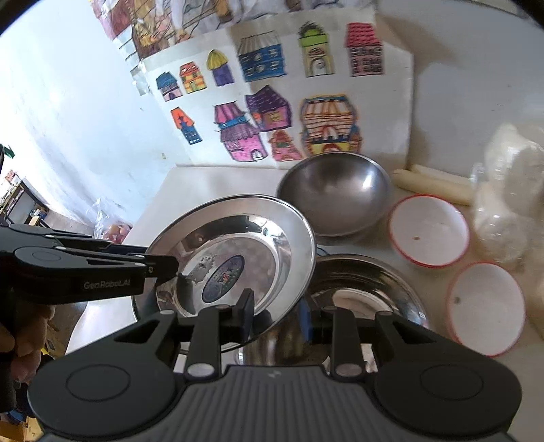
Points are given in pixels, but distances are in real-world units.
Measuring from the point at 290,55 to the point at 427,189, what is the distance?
22.1cm

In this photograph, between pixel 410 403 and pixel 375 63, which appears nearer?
pixel 410 403

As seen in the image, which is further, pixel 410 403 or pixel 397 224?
pixel 397 224

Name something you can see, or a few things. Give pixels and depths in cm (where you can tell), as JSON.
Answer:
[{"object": "plastic bag", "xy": [510, 190]}, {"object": "steel bowl", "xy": [334, 190], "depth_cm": 28.0}]

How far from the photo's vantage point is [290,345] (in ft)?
0.714

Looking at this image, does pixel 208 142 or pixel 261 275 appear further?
pixel 208 142

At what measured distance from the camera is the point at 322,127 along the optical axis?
0.958 ft

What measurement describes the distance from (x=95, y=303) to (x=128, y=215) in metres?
0.704

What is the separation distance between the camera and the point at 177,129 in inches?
15.51

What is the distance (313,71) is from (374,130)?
98 mm

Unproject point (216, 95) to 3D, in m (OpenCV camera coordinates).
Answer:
(-0.083, -0.197, 0.306)

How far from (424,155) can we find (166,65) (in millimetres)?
371

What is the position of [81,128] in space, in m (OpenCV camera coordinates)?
(-0.539, -0.302, 0.499)

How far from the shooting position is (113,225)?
3.474 ft

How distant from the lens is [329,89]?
245 mm

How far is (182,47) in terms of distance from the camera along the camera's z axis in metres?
0.246

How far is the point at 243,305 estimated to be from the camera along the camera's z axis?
0.110 m

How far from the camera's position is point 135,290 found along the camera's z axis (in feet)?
0.437
